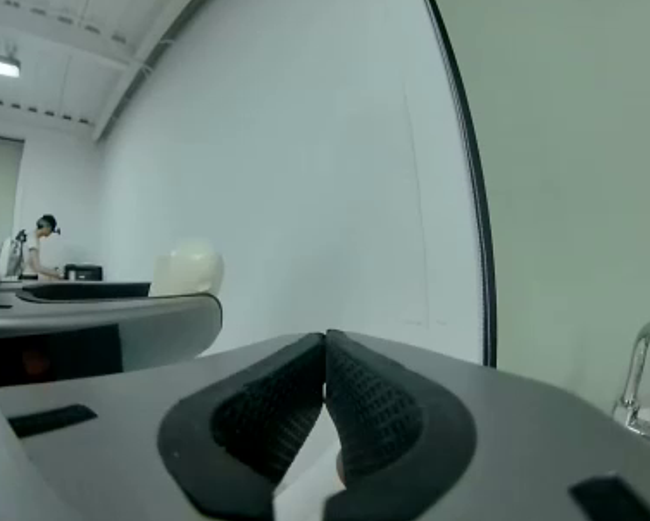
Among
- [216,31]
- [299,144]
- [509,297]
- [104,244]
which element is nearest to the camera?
[509,297]

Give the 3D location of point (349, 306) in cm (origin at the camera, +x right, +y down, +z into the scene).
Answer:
(5.9, 11.3, 64.8)

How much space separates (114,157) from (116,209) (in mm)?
711

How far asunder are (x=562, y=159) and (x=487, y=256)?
305 mm

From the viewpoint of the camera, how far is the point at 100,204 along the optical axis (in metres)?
2.646

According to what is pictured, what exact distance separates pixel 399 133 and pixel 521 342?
58.9cm

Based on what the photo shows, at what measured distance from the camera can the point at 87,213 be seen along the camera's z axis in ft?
8.764

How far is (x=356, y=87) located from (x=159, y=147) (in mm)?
1435

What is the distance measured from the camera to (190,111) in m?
1.134

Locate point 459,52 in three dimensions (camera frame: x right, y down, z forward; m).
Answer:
(0.404, -0.586, 0.554)

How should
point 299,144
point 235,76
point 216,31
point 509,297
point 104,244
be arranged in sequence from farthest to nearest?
point 104,244, point 216,31, point 235,76, point 299,144, point 509,297

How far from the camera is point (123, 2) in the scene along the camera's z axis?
39.81 inches

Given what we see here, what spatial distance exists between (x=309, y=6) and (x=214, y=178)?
0.774 metres

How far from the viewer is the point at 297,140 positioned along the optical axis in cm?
71.1

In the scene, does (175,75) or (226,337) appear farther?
(175,75)

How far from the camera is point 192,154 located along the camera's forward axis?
111.2 cm

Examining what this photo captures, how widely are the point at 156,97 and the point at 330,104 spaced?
1751 mm

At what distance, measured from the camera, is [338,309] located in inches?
26.28

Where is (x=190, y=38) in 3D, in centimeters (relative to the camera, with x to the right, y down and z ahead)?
(-92.0, -142.7, 121.3)

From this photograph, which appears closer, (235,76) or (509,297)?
(509,297)

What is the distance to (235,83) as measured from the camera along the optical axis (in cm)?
89.5

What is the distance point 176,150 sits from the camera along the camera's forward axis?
1.223 meters

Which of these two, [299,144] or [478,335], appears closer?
[478,335]
